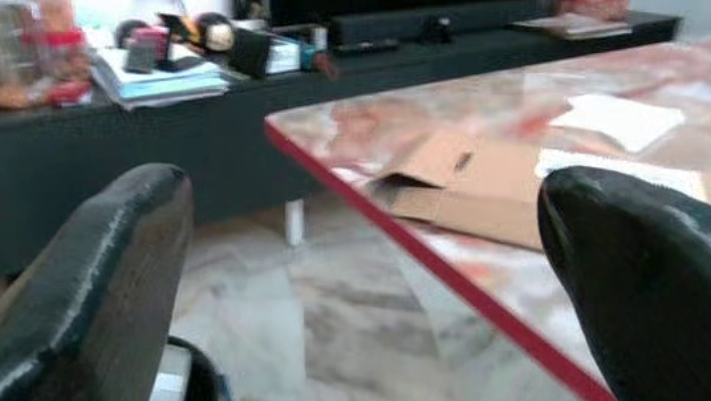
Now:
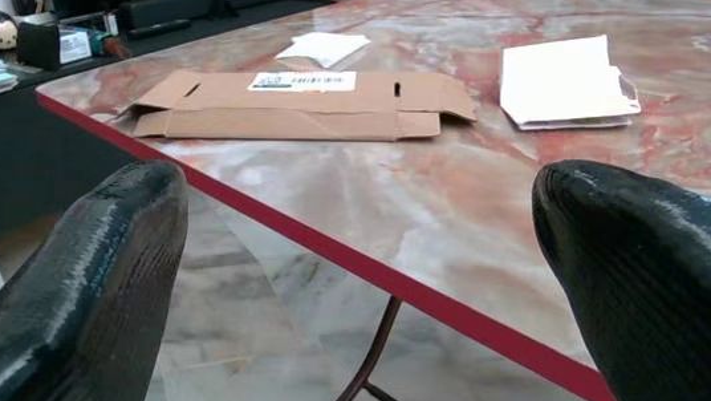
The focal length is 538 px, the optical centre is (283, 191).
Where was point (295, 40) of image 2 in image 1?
[572, 102]
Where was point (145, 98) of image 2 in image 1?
[408, 166]
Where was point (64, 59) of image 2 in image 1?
[272, 69]
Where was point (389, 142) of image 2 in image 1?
out of view
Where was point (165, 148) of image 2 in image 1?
[433, 240]
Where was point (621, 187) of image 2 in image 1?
on the gripper
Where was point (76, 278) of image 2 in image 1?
on the gripper
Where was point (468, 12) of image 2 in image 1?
out of view
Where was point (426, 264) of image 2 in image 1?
out of view
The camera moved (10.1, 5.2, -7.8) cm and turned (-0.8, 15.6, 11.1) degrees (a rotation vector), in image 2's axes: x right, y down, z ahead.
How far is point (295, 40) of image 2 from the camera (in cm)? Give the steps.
Same point in image 1: (572, 102)
Lens distortion: small
Without the rotation = (572, 102) rotated by (0.8, -15.6, -11.1) degrees = (385, 67)
Parallax in x = 385 - 295 = 90 px
Pixels from centre = 385 - 283 = 102 px
Depth = (focal length * move right - pixels from centre * move ahead) / parallax = (538 * 10.1 - 102 * (-7.8)) / 90 = (5433.8 - (-795.6)) / 90 = 6229.4 / 90 = 69.2 cm
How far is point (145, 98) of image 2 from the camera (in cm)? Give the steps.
Same point in image 1: (408, 166)
Lens distortion: small
Without the rotation = (408, 166) rotated by (0.8, -15.6, -11.1) degrees = (253, 150)
Parallax in x = 253 - 145 = 108 px
Pixels from centre = 253 - 283 = -30 px
Depth = (focal length * move right - pixels from centre * move ahead) / parallax = (538 * 10.1 - (-30) * (-7.8)) / 108 = (5433.8 - 234) / 108 = 5199.8 / 108 = 48.1 cm
